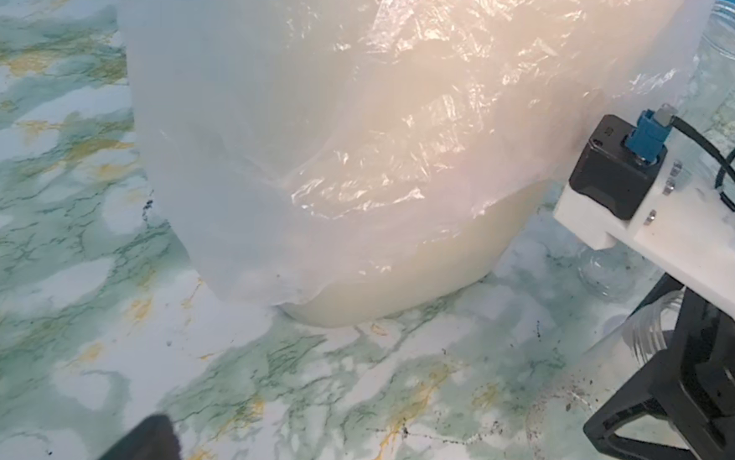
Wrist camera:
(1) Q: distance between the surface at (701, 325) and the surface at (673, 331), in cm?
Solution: 1.2 cm
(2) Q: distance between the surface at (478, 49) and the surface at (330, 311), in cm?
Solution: 21.8 cm
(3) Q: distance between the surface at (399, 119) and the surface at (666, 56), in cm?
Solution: 12.2 cm
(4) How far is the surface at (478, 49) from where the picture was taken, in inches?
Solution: 7.0 in
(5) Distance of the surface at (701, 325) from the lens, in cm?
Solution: 23.1 cm
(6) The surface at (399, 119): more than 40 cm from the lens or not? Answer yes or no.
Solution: no
